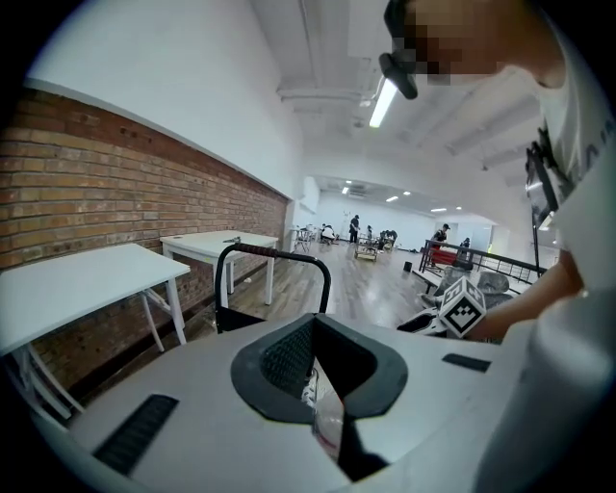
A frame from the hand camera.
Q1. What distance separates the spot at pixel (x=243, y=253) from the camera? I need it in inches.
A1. Around 33.8in.

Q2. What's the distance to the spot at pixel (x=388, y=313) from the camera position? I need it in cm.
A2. Maybe 158.6cm.

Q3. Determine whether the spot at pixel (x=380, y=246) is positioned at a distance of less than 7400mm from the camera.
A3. yes

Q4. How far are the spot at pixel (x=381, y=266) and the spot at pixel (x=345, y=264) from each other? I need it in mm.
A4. ~1137mm

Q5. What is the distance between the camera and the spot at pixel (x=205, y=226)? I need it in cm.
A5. Roughly 112.6cm from the viewpoint.

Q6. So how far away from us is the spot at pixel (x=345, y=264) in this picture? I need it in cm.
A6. It's roughly 352.9cm from the lens.

